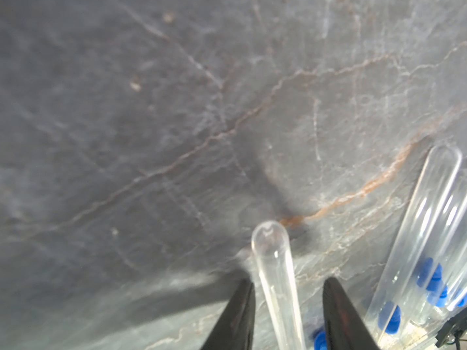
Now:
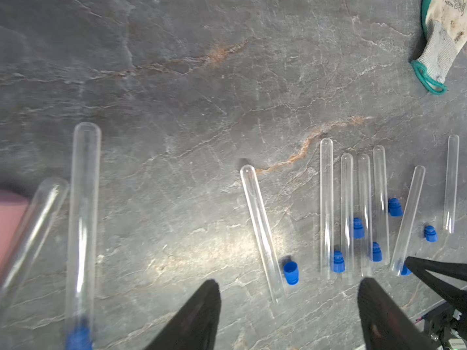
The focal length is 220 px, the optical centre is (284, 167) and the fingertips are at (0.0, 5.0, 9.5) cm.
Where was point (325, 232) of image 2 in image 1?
[384, 286]
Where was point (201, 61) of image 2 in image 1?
out of view
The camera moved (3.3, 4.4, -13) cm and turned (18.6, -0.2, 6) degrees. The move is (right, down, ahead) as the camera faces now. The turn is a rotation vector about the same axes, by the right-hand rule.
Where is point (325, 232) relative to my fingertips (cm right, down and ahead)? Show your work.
Match in image 1: (384, 286)
Lens distortion: small
Corrected for the turn = (384, 286) rotated by (-18.6, 0.2, -6) degrees = (433, 387)
Disparity in y = 387 - 232 = 155 px
Pixels from centre = 387 - 167 = 220 px
Depth = (focal length × move down - pixels from centre × move ahead) / disparity = (220 × 4.4 - 220 × (-13)) / 155 = (968 - (-2860)) / 155 = 3828 / 155 = 24.7 cm
Right of the camera ≈ 4.6 cm
Down from the camera ≈ 6.8 cm
From the fingertips = (right, down, depth) - fingertips = (4.6, 6.8, 24.7) - (0.0, 5.0, 9.5) = (4.6, 1.8, 15.2) cm
Between the fingers? no
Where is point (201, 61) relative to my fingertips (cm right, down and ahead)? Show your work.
Match in image 1: out of view, so can't triangulate
Depth by eye ≈ 17.7 cm
Right of the camera ≈ -6.7 cm
Down from the camera ≈ -8.1 cm
From the fingertips = (right, down, depth) - fingertips = (-6.7, -8.1, 17.7) - (0.0, 5.0, 9.5) = (-6.7, -13.1, 8.2) cm
Between the fingers? no
